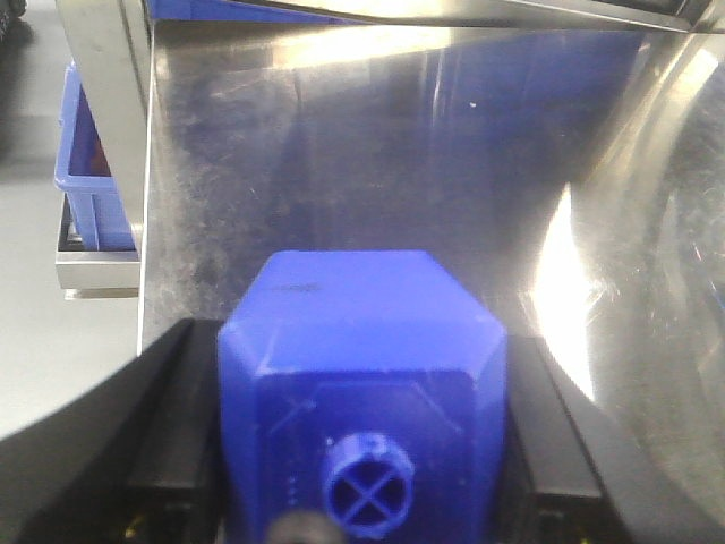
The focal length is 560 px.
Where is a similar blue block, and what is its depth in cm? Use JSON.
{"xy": [364, 363], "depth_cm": 7.7}
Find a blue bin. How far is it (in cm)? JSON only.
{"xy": [84, 178], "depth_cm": 72.0}
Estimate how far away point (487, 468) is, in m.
0.083
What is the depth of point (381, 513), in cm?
7.8
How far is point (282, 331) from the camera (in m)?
0.083
